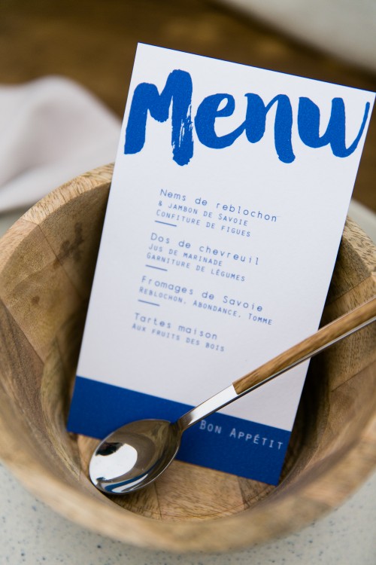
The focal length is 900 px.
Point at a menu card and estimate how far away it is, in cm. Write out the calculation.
Location: (215, 249)
Edges: (179, 457), (257, 68)
Size in pixels = sqrt((257 - 179)**2 + (457 - 68)**2) = 397 px
Physical size ~ 18.2 cm
Depth = focal length * physical size / size in pixels = 900 * 18.2 / 397 = 41.3 cm
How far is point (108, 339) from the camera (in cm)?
42.5
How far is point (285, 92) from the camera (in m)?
0.402
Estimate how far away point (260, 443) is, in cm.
41.7
